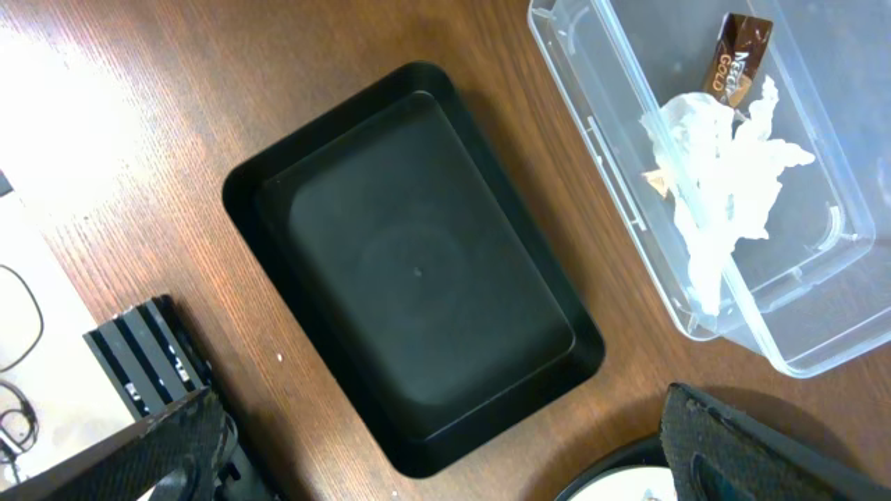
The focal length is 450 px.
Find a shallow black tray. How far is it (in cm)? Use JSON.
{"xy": [379, 215], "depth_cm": 36.4}
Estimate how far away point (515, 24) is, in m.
0.364
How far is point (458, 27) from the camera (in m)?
0.361
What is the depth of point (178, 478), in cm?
8.2
